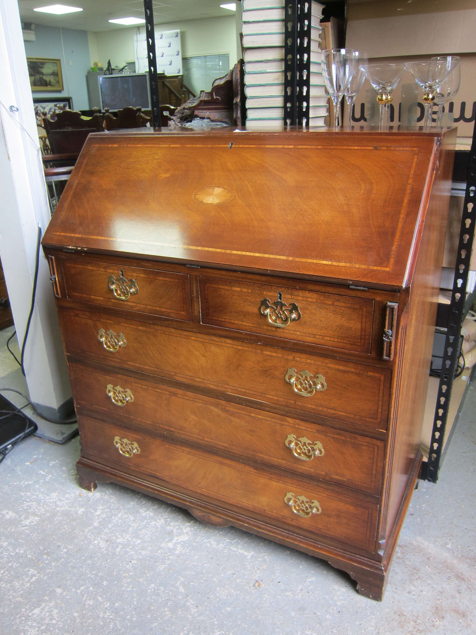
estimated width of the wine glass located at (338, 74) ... 0.07 meters
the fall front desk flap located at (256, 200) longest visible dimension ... 0.86 meters
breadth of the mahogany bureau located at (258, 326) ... 0.90 meters
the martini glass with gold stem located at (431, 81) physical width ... 0.09 meters
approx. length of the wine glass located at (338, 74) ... 0.20 meters
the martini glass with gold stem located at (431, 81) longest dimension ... 0.17 meters
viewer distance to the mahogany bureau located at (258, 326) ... 1.64 meters
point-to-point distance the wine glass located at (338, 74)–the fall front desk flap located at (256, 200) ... 0.40 meters
